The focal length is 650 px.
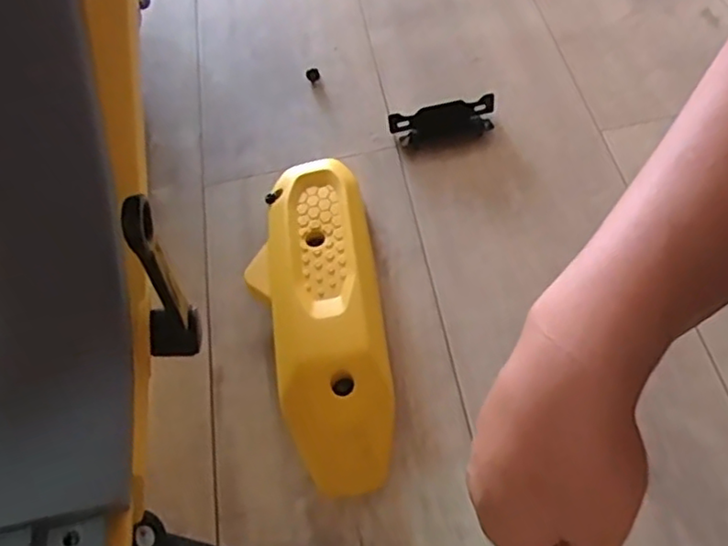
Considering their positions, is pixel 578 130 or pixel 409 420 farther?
pixel 578 130

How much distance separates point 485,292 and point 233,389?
0.227 metres

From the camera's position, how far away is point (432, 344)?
0.537 m

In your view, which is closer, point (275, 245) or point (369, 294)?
point (369, 294)

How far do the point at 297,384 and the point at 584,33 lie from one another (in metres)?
0.529

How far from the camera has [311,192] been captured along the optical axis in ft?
1.971

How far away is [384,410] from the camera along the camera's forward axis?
1.619ft

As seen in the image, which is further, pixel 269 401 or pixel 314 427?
pixel 269 401

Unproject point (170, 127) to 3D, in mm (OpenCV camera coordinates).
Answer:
(-200, -151, 683)

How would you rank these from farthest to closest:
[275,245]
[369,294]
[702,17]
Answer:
1. [702,17]
2. [275,245]
3. [369,294]

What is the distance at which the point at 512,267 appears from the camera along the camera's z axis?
56.5 centimetres

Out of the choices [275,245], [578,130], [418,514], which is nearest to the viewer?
[418,514]

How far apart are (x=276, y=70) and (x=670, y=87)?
0.428 m

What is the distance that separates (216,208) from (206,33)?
25.8 cm

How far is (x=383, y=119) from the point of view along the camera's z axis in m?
0.684

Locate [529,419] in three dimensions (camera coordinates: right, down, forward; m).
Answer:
(0.065, 0.058, 0.255)

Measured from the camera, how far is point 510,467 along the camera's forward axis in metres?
0.263

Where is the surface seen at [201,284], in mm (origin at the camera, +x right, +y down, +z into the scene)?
(-146, 10, 594)

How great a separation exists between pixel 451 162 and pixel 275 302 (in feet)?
0.769

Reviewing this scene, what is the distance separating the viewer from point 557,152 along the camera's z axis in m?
0.637

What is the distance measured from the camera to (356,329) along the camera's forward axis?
50.9 centimetres

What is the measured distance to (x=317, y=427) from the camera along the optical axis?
0.485 metres

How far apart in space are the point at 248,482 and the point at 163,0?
0.591 metres
